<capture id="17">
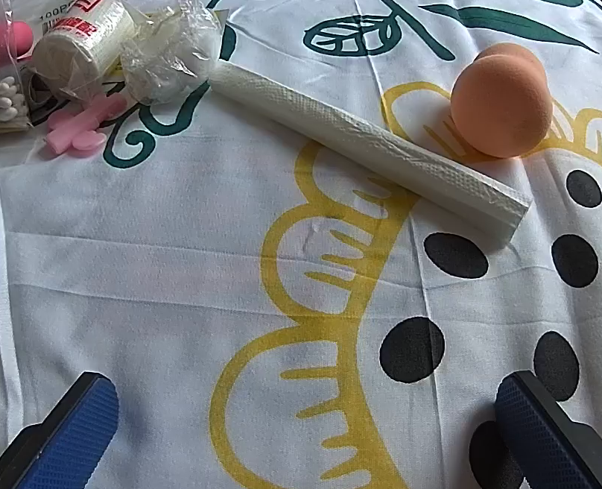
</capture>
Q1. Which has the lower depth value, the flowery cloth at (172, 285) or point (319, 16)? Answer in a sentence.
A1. The flowery cloth at (172, 285) is nearer.

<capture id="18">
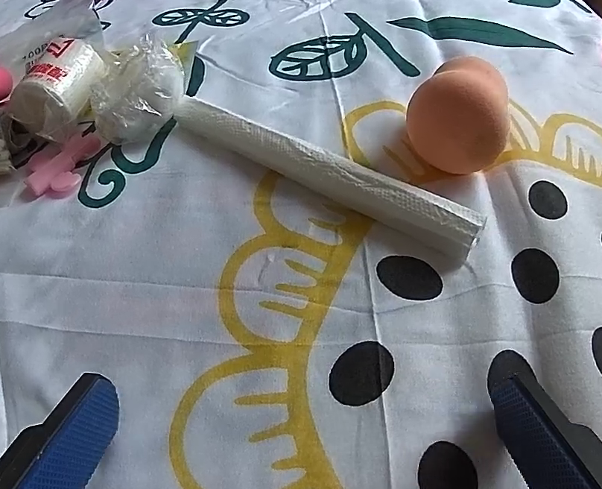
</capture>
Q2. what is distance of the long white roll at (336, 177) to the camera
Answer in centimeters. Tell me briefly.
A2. Somewhere near 15.4 cm.

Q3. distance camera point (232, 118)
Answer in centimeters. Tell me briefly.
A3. Estimated at 17.6 cm.

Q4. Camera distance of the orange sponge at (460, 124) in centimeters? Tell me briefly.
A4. Approximately 14.8 cm.

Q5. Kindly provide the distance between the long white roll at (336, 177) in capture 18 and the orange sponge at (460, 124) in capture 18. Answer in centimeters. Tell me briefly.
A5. Just about 4.7 cm.

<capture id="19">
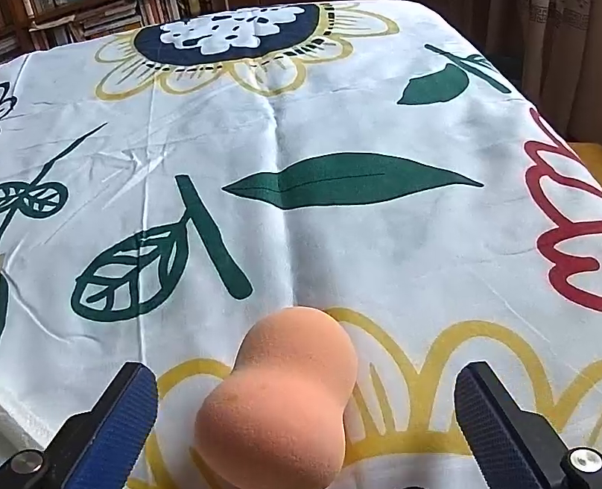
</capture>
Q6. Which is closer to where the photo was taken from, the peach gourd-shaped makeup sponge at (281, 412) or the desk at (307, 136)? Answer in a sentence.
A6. The peach gourd-shaped makeup sponge is closest.

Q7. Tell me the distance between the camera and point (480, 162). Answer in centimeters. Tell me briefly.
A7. Estimated at 20.5 cm.

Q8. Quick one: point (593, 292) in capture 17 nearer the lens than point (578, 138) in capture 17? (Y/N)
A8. Y.

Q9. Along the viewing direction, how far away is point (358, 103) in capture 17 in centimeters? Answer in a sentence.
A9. Its depth is about 18.1 cm.

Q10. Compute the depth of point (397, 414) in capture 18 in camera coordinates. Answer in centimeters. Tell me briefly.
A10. Around 11.3 cm.

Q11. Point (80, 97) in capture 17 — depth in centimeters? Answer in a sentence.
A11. I'd say 17.4 cm.

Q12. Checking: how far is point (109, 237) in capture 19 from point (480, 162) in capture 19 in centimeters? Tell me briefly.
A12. Straight line: 17.4 cm.

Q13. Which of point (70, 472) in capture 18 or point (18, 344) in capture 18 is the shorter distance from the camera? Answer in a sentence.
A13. Pretty sure it's point (70, 472) in capture 18.

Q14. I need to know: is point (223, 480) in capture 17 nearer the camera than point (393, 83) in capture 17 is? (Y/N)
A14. Y.

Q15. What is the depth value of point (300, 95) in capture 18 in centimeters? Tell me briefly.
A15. 20.4 cm from the camera.

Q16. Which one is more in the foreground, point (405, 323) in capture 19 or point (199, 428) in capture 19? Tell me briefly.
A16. Point (199, 428) in capture 19.

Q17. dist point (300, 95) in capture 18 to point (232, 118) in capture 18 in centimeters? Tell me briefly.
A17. ~4.3 cm

